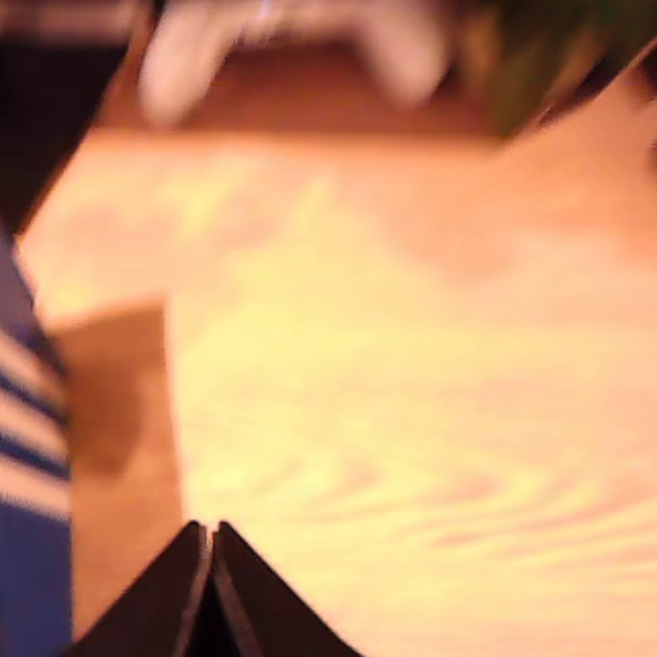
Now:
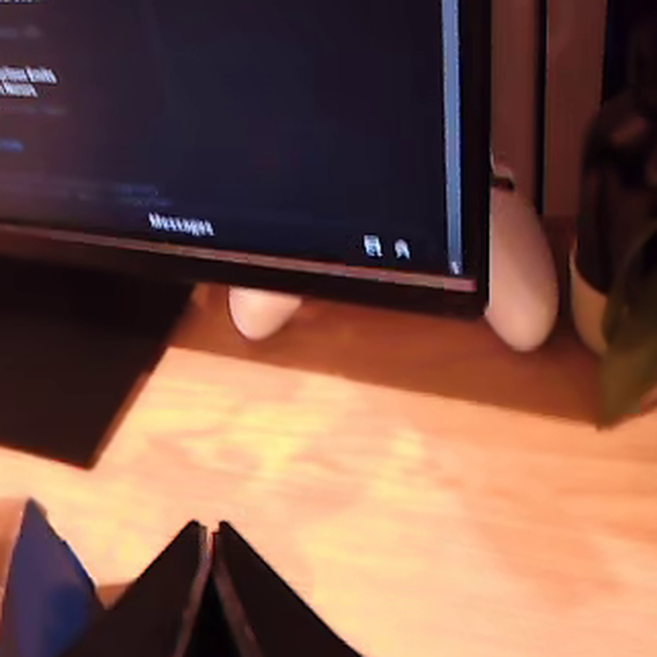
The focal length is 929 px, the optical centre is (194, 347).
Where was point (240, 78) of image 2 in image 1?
out of view
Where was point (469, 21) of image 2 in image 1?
out of view
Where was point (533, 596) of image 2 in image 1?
[444, 281]
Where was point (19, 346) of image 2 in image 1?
out of view
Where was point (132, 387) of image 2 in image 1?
[52, 169]
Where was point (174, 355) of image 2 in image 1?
[92, 140]
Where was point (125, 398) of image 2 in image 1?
[47, 178]
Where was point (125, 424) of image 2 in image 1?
[49, 201]
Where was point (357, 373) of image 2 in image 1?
[270, 134]
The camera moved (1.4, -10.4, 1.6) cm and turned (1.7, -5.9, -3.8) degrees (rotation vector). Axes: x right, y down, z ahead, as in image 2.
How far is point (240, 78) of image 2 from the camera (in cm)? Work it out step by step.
In image 1: out of view, so can't triangulate
Depth ~ 29.3 cm
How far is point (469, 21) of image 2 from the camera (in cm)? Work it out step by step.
In image 1: out of view, so can't triangulate
Depth ~ 24.9 cm
